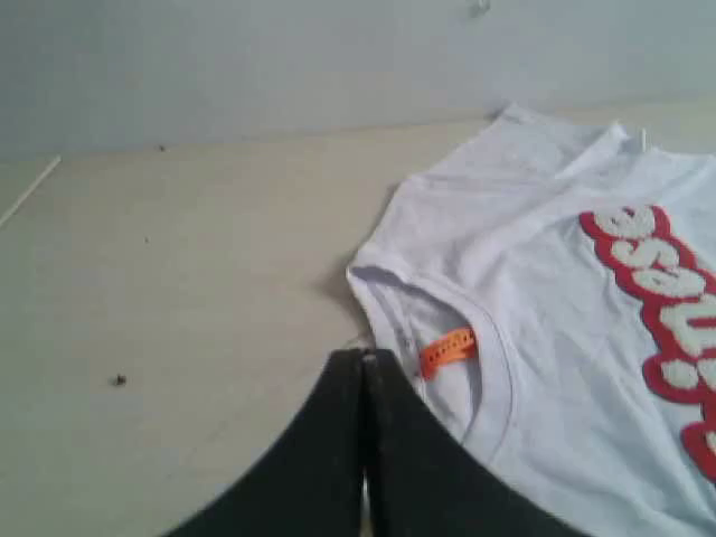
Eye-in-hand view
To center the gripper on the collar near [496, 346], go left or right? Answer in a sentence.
The collar near [496, 346] lies to the gripper's right.
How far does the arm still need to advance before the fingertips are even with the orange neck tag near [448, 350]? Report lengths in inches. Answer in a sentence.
The axial distance from the jaws to the orange neck tag near [448, 350] is 8.1 inches.
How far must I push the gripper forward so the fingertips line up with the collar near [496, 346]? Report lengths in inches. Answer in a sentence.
The forward offset of the collar near [496, 346] from the gripper's fingertips along the gripper's pointing direction is 8.4 inches.
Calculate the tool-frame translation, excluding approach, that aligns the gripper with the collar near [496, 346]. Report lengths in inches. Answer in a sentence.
To line the gripper up with the collar near [496, 346] in its own frame, it should move 3.5 inches right and 4.6 inches down.
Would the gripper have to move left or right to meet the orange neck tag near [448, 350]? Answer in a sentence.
In the photo, the orange neck tag near [448, 350] is found to the right of the gripper.
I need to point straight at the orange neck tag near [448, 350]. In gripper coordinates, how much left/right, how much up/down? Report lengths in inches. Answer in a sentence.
Aligning the claw with the orange neck tag near [448, 350] in the tool frame takes 2.3 inches right and 4.6 inches down.
